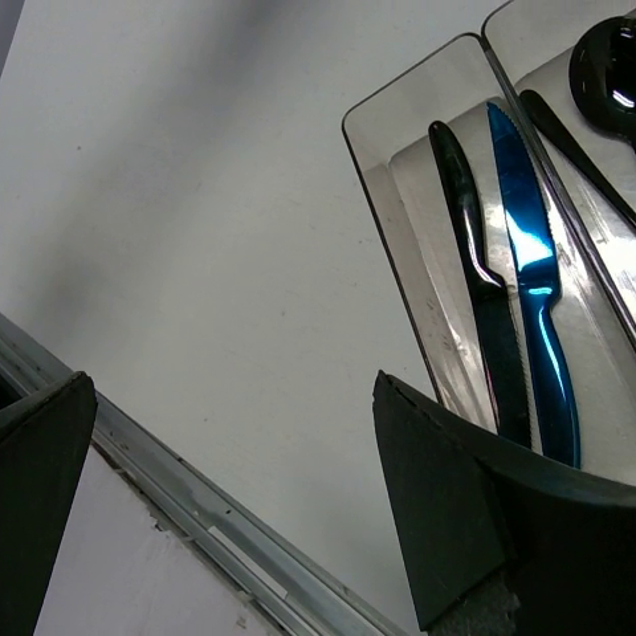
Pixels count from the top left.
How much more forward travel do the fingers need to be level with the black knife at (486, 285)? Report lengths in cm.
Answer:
11.4 cm
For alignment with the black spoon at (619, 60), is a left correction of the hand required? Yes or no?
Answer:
no
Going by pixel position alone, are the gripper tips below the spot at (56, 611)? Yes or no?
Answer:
no
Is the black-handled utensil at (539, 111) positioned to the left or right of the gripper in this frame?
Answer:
right
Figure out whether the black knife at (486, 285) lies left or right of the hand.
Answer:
right
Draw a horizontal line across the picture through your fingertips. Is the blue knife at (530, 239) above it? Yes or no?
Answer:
yes
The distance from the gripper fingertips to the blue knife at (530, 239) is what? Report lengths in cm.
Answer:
20.3 cm
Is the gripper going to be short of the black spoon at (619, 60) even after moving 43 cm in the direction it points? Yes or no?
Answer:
no
